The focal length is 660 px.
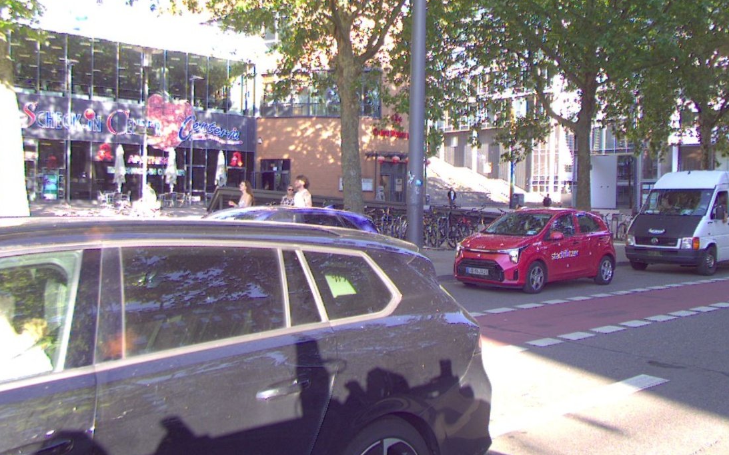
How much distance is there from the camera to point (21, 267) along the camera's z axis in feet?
7.04

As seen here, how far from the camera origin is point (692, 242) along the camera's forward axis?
15.4 m

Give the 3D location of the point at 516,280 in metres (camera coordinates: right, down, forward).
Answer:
(2.60, 0.86, 11.42)

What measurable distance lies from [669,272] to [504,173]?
62.8 m

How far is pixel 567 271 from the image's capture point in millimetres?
12257

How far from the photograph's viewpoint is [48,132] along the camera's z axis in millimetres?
37824

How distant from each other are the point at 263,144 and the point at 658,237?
33845 millimetres

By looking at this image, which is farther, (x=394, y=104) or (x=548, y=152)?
(x=548, y=152)

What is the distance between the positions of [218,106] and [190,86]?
3133mm

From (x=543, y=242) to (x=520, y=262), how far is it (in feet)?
2.33

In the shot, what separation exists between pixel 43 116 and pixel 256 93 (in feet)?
46.4

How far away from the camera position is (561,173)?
71472mm

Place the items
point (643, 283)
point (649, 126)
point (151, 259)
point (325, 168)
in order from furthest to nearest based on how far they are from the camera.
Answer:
1. point (325, 168)
2. point (649, 126)
3. point (643, 283)
4. point (151, 259)

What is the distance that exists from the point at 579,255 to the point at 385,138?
33.7 m

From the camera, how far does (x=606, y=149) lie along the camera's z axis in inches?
2814

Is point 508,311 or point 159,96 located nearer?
point 508,311

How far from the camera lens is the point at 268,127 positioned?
1804 inches

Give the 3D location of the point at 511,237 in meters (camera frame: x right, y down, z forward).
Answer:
(2.60, 0.16, 11.77)

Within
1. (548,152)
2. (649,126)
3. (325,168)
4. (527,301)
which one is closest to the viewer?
(527,301)

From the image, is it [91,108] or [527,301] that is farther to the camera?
[91,108]

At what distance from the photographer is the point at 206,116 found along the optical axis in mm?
43828

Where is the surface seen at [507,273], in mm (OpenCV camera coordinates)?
(2456, 757, 11433)

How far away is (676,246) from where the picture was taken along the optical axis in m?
15.5
